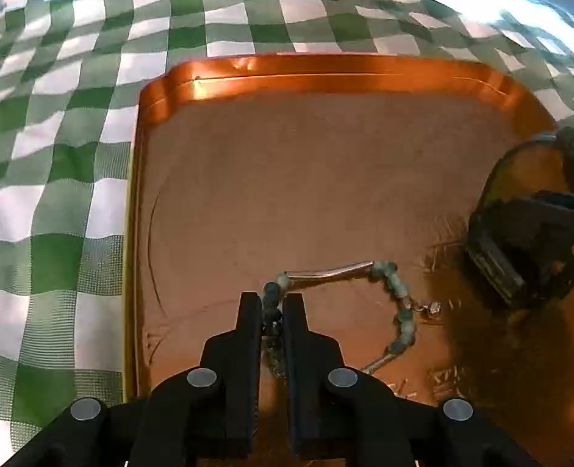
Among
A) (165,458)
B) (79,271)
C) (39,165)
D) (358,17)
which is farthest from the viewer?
(358,17)

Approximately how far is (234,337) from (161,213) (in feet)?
0.273

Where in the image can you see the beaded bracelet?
(390, 275)

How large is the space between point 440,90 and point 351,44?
0.070 meters

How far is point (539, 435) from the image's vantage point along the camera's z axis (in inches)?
4.49

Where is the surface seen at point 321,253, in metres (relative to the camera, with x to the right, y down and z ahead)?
(0.014, 0.008, 0.155)

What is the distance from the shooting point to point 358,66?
8.36 inches

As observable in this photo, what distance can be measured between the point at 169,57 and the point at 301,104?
0.319ft

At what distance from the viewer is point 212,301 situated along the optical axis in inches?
5.53

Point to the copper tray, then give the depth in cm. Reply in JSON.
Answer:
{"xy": [170, 85], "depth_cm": 19.1}

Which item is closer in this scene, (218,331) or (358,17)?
(218,331)

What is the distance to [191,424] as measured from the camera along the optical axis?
0.226ft

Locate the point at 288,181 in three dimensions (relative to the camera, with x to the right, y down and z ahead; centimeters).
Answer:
(0.1, -2.4, 17.4)

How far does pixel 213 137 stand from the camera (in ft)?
0.614

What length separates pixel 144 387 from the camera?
119 millimetres

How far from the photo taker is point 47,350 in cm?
11.8

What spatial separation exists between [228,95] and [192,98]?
21 millimetres

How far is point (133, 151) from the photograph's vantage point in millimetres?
153

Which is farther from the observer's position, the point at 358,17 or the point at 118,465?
the point at 358,17
